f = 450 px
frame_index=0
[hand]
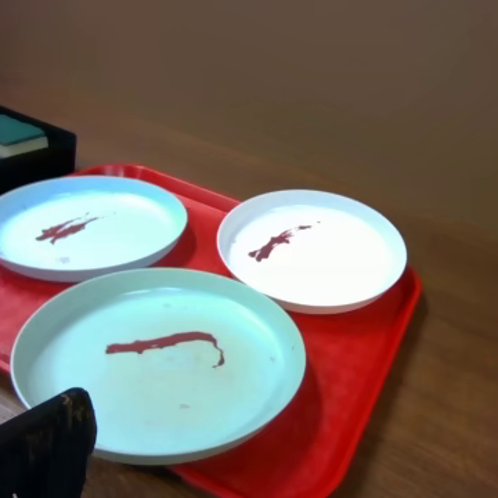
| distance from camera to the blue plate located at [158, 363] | 307 mm. |
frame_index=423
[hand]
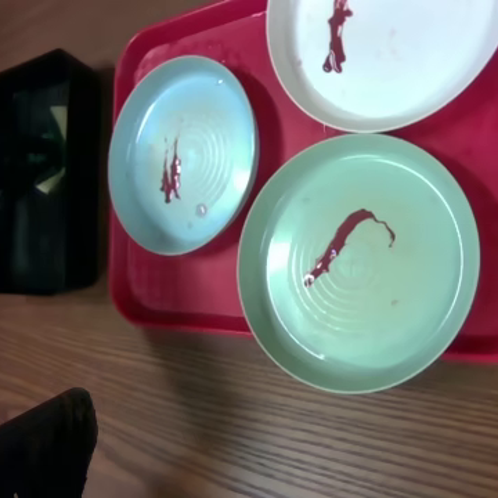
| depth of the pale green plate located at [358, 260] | 333 mm. |
